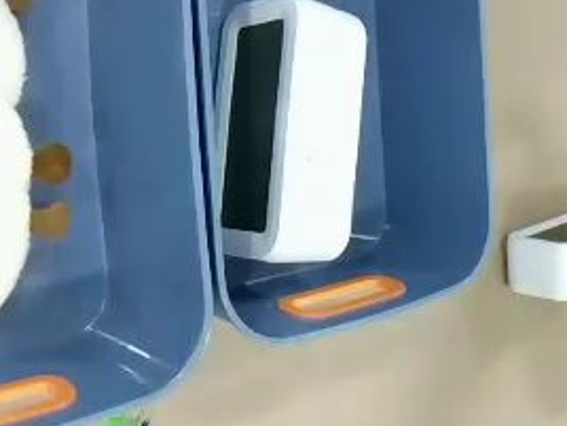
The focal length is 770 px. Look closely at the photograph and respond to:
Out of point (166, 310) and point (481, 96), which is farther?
point (481, 96)

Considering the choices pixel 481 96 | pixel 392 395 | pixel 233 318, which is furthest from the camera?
pixel 392 395

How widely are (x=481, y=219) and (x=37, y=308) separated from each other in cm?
23.9

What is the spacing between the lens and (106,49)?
33.3cm

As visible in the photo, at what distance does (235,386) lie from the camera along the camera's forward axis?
407 mm

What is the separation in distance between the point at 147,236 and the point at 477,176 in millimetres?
188

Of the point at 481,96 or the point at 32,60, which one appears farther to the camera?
the point at 481,96

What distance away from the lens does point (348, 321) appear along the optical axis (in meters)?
0.347

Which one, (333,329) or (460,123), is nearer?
(333,329)

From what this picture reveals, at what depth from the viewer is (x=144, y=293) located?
13.40 inches

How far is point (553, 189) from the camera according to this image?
515mm

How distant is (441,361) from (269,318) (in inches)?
6.96

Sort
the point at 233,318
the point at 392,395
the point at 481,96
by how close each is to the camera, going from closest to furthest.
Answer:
the point at 233,318, the point at 481,96, the point at 392,395

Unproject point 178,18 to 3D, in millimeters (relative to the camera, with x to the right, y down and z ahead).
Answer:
(-41, -74, 285)

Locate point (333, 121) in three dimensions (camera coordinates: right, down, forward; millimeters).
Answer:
(23, -43, 358)

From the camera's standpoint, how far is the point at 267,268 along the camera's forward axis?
405 mm

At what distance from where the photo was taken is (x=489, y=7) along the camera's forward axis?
469 millimetres

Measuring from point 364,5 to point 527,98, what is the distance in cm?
14.5

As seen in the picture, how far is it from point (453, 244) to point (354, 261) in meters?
0.058

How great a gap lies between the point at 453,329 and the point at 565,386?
0.135 m

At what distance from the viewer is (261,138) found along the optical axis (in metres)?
0.357

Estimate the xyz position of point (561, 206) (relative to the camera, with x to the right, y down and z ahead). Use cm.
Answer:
(19.8, -0.5, 52.2)

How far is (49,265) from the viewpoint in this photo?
0.347m
